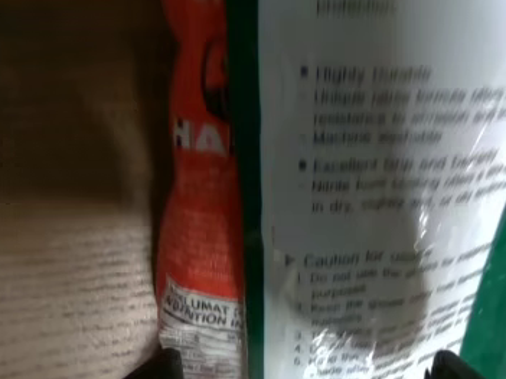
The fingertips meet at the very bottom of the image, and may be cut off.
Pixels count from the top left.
Input: Required end-effector translation to the package seen at (201, 242), in centimeters?
Output: 2.1cm left, 2.1cm up and 1.8cm forward.
